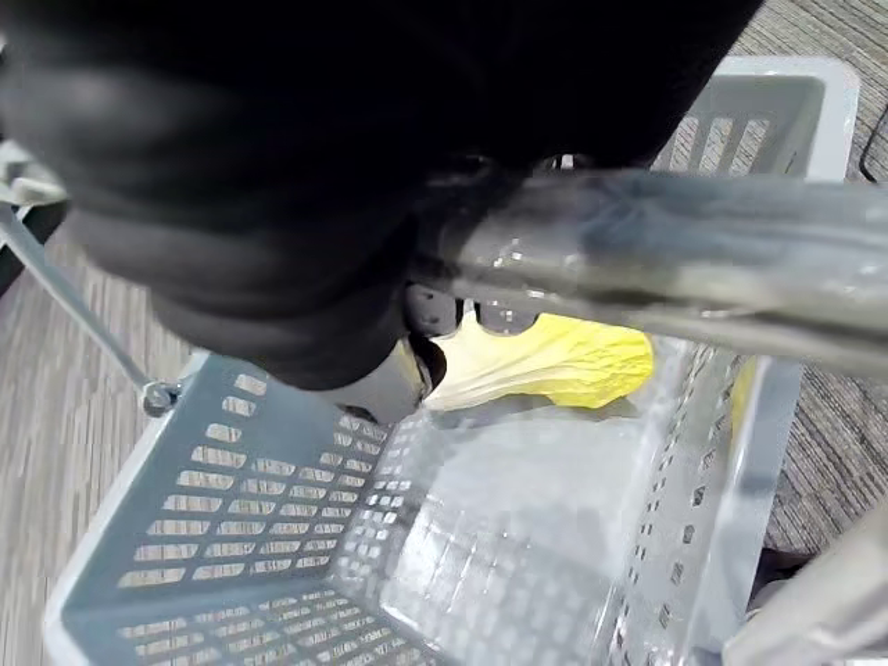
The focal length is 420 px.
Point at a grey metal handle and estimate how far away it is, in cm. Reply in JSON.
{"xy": [665, 264], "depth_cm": 5.7}
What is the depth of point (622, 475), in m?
0.309
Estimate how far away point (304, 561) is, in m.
0.343
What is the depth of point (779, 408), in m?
0.134
